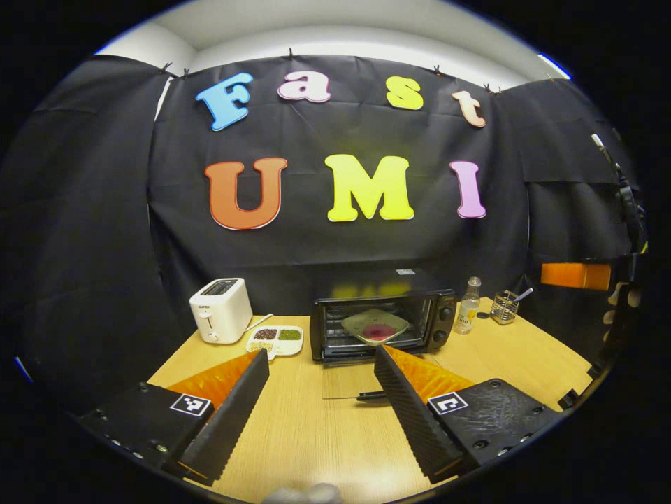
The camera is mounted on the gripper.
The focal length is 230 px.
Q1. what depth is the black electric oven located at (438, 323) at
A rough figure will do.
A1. 0.46 meters.

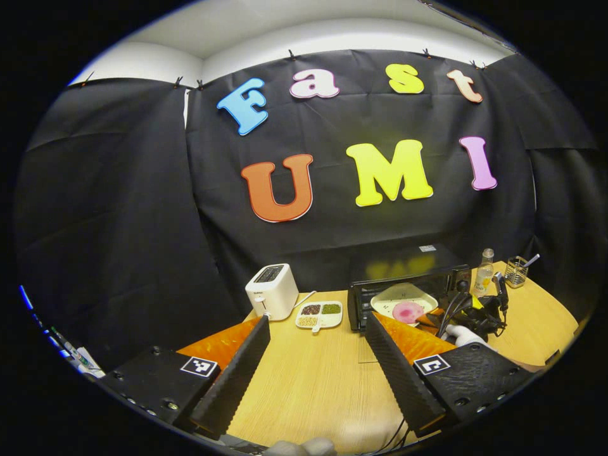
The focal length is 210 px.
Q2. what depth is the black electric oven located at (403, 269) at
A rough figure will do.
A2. 0.47 meters.

